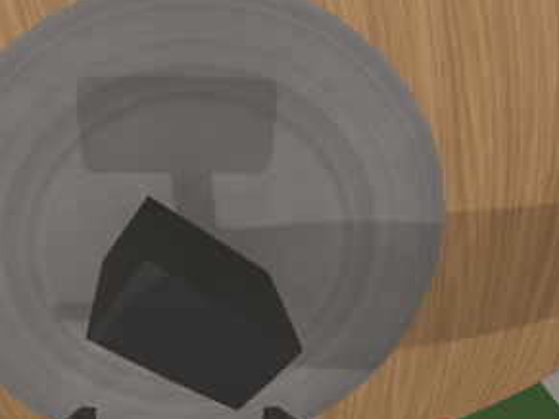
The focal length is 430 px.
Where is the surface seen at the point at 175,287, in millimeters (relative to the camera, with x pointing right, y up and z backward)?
(-32, -24, -128)

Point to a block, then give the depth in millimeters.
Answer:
(191, 310), 132 millimeters

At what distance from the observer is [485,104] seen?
206 millimetres

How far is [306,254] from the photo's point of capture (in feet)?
0.67

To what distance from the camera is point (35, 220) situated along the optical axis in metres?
0.16

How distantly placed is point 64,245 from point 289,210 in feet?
0.34

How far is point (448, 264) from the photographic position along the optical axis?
0.24 m

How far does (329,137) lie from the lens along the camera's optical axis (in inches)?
7.09

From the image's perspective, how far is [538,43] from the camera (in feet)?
0.67

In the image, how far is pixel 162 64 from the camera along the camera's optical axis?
0.15 metres

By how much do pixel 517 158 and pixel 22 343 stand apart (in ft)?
0.94

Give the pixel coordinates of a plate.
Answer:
(214, 148)

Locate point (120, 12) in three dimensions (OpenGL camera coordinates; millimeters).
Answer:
(-51, 70, -130)

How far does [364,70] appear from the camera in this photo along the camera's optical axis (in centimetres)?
16.2
